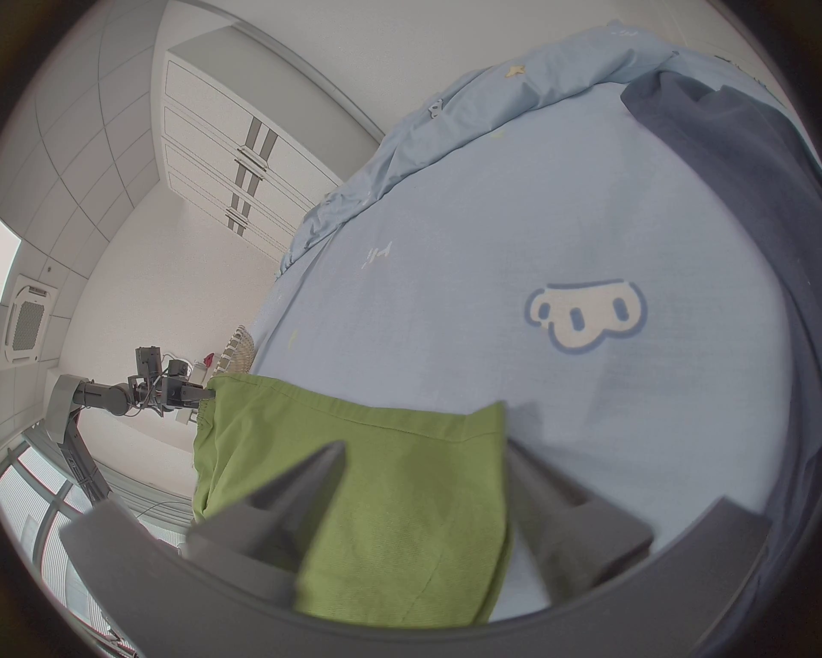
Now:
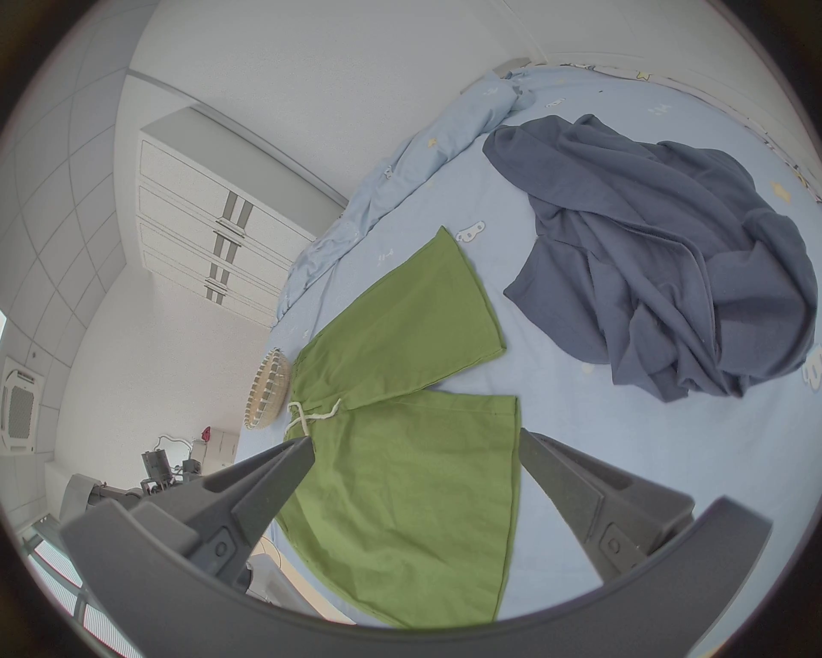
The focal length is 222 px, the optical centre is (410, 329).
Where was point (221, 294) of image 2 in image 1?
[242, 226]
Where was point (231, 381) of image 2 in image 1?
[242, 312]
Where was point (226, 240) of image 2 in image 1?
[248, 171]
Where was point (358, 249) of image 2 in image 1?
[362, 218]
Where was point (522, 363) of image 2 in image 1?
out of view
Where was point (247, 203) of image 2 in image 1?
[271, 133]
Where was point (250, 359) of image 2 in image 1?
[263, 295]
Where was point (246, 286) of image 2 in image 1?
[267, 222]
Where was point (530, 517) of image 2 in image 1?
out of view
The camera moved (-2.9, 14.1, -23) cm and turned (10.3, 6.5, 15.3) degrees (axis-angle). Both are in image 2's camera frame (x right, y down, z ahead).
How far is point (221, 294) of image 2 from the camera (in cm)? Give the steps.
Same point in image 1: (242, 226)
Lens distortion: too large to triangulate
Depth by eye ≈ 178.5 cm
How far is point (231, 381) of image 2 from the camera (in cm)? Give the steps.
Same point in image 1: (242, 312)
Lens distortion: too large to triangulate
Depth by eye ≈ 234.5 cm
